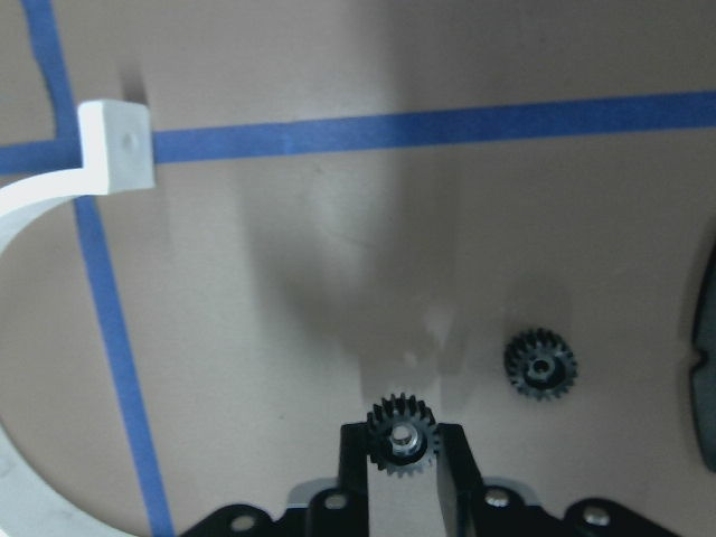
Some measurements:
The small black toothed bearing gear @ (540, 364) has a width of 0.023 meters.
